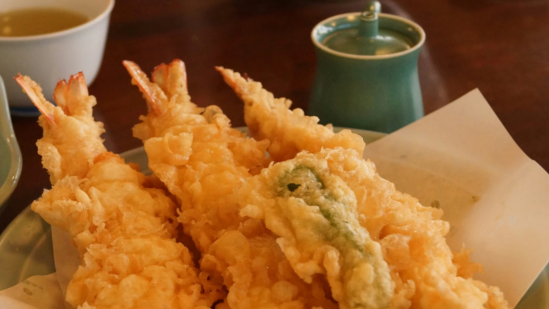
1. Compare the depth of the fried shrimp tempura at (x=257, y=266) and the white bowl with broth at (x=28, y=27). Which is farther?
white bowl with broth
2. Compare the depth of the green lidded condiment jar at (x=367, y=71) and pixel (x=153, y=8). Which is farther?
pixel (x=153, y=8)
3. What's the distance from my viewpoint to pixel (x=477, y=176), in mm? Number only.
434
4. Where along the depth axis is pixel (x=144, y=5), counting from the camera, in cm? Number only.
68
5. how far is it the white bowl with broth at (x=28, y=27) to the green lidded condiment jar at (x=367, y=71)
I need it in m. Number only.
0.22
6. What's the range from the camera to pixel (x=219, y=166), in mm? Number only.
413
